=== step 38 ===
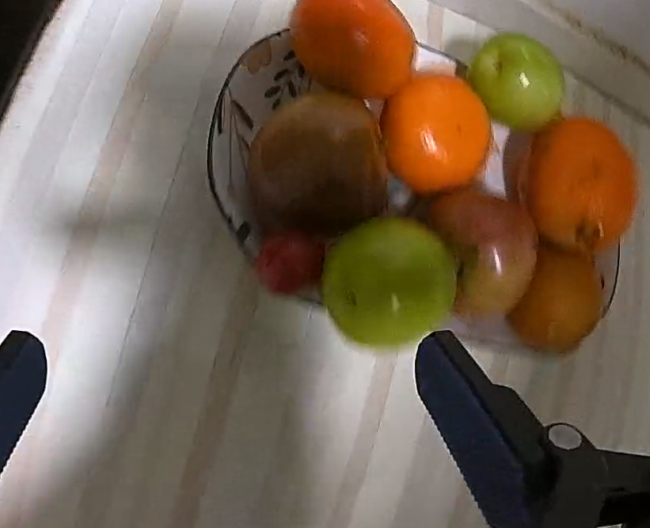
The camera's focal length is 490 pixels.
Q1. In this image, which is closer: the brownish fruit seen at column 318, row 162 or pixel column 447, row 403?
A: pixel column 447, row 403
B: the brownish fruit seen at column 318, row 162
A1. A

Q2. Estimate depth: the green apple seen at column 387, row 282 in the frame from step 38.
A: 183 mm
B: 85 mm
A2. A

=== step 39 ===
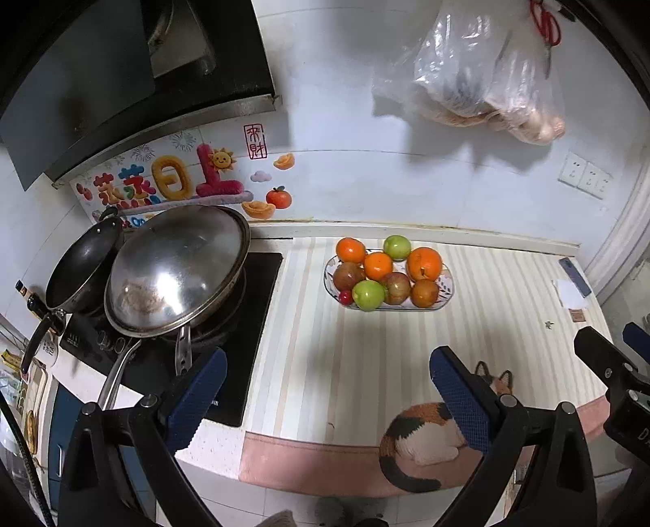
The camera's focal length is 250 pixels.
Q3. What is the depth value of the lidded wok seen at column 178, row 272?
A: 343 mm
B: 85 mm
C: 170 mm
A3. A

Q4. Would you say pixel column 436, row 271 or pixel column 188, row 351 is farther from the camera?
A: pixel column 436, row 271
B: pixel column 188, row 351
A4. A

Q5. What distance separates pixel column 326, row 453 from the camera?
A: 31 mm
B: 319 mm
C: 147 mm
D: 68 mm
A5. B

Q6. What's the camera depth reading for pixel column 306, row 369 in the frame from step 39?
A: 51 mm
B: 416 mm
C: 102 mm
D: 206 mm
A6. B

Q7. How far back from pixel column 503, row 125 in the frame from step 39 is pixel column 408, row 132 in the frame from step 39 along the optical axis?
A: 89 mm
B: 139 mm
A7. B

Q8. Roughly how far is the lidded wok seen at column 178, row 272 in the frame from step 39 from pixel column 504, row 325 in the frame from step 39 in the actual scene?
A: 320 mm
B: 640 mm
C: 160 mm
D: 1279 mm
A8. B

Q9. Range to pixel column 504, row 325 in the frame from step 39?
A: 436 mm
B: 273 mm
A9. A

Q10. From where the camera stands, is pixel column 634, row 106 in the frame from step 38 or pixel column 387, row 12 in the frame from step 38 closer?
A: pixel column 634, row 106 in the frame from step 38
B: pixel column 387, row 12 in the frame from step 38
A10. B

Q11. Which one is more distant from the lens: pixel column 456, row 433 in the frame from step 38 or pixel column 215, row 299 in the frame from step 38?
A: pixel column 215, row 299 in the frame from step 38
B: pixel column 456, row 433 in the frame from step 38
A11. A

